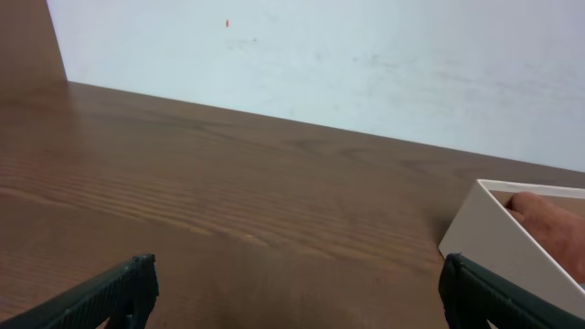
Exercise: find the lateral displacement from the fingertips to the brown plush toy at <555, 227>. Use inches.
9.4in right, more or less.
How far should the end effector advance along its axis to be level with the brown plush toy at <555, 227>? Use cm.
Close to 14.6cm.
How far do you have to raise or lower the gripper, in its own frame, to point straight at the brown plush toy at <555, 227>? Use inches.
Move 3.8in down.
